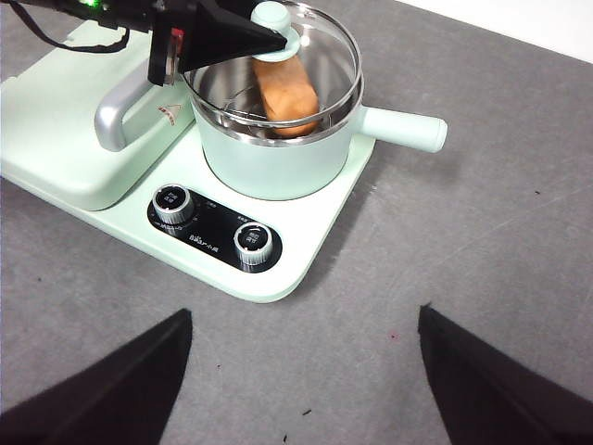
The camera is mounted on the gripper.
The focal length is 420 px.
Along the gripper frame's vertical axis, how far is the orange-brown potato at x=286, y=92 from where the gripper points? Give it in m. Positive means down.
-0.045

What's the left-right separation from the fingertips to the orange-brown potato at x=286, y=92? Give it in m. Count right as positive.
-0.015

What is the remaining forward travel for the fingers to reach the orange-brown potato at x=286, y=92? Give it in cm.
27.6

